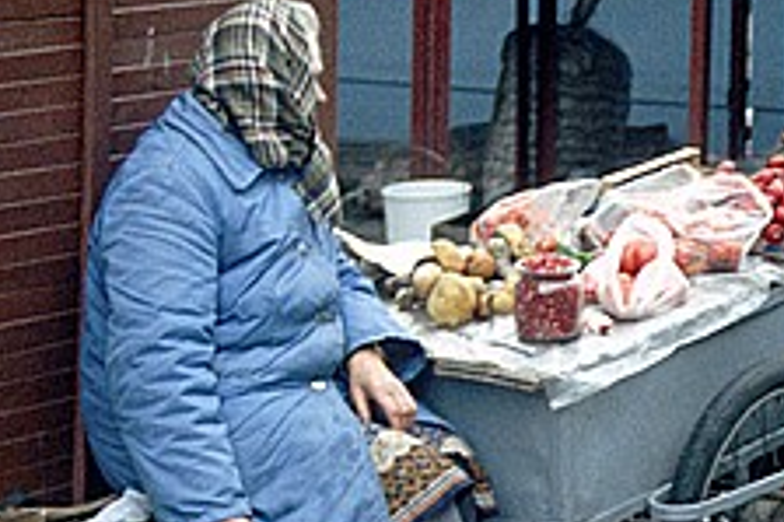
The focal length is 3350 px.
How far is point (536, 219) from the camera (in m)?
8.664
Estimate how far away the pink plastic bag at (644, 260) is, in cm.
804.7
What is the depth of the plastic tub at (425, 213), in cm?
1282.8
